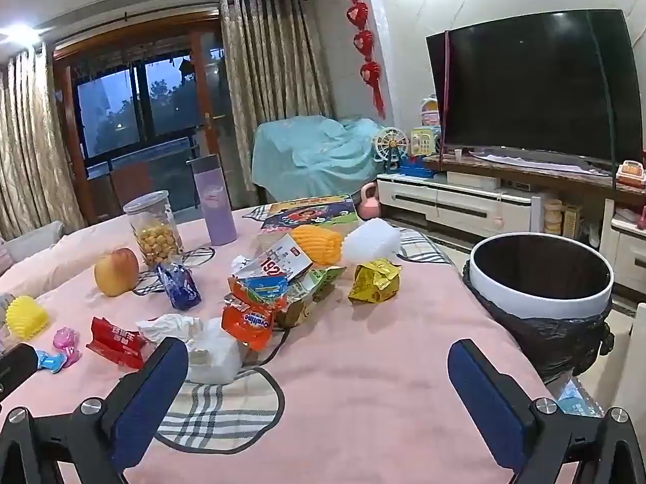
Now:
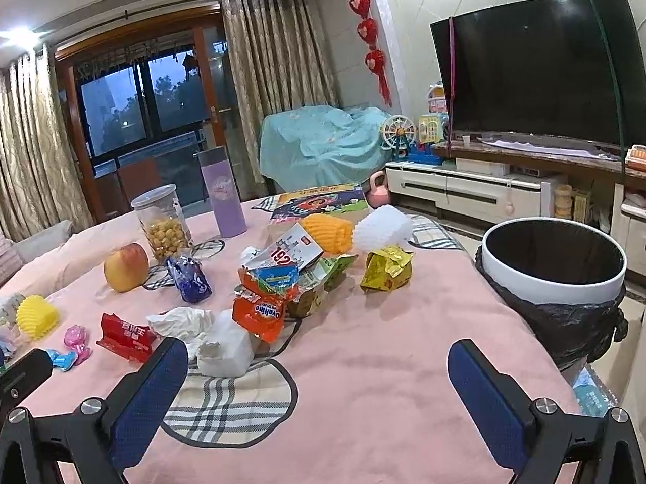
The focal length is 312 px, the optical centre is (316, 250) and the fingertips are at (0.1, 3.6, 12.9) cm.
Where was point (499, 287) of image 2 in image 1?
[485, 301]
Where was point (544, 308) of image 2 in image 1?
[529, 322]
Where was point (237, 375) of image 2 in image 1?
[224, 383]
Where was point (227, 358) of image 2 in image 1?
[215, 365]
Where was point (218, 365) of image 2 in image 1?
[207, 372]
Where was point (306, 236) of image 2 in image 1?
[295, 247]
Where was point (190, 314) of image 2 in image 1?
[179, 321]
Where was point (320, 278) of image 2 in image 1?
[309, 289]
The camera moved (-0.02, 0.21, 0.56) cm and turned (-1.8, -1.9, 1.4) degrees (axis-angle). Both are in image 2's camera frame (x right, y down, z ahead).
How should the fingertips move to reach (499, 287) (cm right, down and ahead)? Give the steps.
Match in image 1: (485, 301)
Lens distortion: too large to triangulate
Depth ~ 29.0 cm
Right of the camera ~ 19.5 cm
Down from the camera ~ 4.0 cm
From the fingertips = (right, down, depth) - fingertips = (19.5, 4.0, 29.0) - (0.1, 3.6, 12.9) = (19.4, 0.4, 16.1) cm
Between the fingers? no
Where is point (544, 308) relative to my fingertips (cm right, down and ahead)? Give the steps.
Match in image 1: (529, 322)
Lens distortion: too large to triangulate
Depth ~ 23.7 cm
Right of the camera ~ 21.9 cm
Down from the camera ~ 5.5 cm
From the fingertips = (right, down, depth) - fingertips = (21.9, 5.5, 23.7) - (0.1, 3.6, 12.9) = (21.8, 1.9, 10.8) cm
Between the fingers? no
